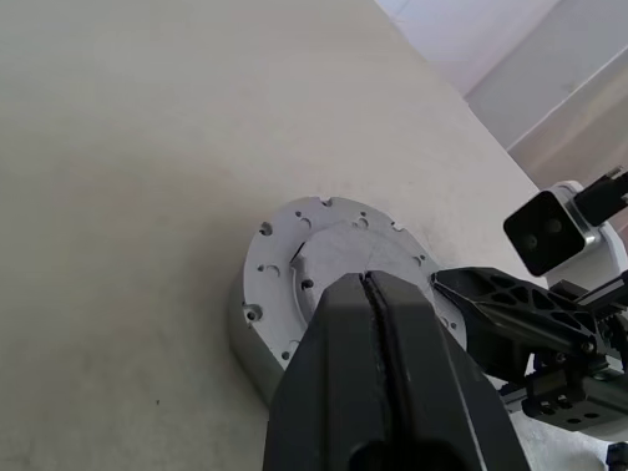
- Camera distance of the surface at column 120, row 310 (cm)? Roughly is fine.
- 17 centimetres
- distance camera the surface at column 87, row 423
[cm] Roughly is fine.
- 14 centimetres
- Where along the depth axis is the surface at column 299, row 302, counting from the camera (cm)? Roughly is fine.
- 18 centimetres
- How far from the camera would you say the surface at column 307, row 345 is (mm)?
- 71 millimetres
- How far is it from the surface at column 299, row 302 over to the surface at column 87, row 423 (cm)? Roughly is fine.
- 8 centimetres
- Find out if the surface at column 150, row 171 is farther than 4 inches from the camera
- yes
